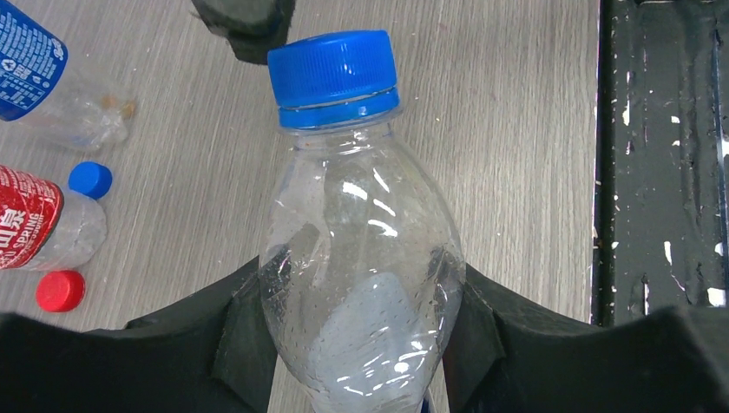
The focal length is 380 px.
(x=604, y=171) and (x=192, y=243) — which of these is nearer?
(x=604, y=171)

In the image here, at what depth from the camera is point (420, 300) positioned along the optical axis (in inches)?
3.41

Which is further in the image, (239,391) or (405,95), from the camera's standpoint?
(405,95)

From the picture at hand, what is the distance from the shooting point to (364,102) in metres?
0.081

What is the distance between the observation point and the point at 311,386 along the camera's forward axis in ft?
0.295

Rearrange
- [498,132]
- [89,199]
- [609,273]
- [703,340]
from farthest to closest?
1. [89,199]
2. [498,132]
3. [609,273]
4. [703,340]

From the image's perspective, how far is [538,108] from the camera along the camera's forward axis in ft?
0.862

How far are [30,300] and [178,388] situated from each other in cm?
33.3

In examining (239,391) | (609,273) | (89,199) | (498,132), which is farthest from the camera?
(89,199)

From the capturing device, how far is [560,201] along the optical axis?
24.5cm

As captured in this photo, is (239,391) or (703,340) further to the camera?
(239,391)

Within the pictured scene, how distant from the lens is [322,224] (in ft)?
0.267

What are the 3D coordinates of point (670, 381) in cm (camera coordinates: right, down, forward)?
(3.0, 1.7, 3.7)

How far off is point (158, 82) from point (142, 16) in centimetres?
7.9

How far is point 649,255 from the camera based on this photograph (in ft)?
0.745

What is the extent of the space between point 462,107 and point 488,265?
0.115 metres

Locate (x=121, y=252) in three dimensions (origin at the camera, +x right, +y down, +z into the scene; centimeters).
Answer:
(-18.9, 3.6, 29.0)

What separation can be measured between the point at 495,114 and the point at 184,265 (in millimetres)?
253

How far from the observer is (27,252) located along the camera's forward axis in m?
0.241

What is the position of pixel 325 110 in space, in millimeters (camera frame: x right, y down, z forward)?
(-8, -20, 80)

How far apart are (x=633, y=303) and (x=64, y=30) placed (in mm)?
524

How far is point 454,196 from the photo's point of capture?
0.257 meters

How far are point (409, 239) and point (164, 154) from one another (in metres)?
0.286
